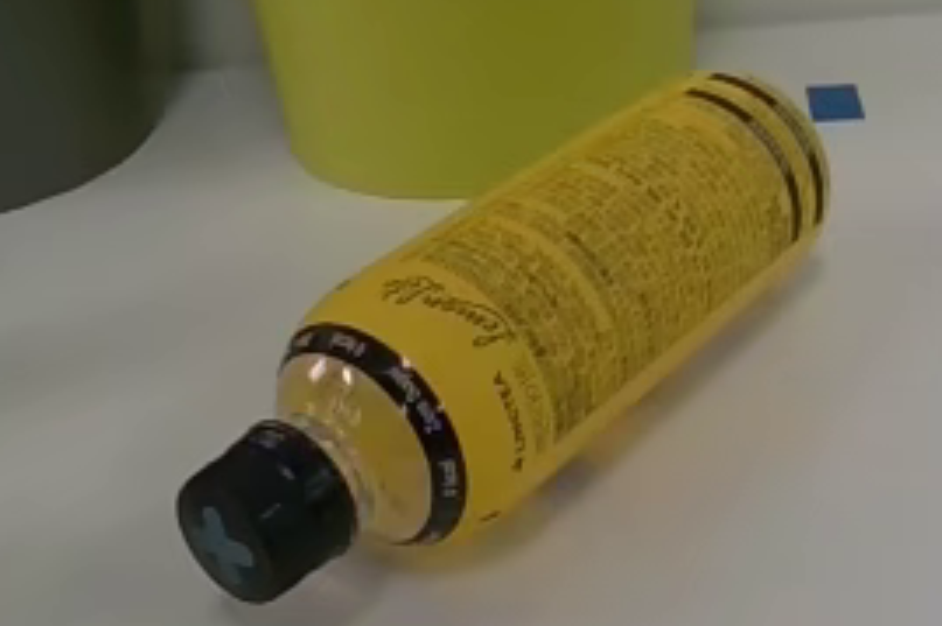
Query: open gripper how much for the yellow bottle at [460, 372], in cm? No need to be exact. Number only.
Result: 6
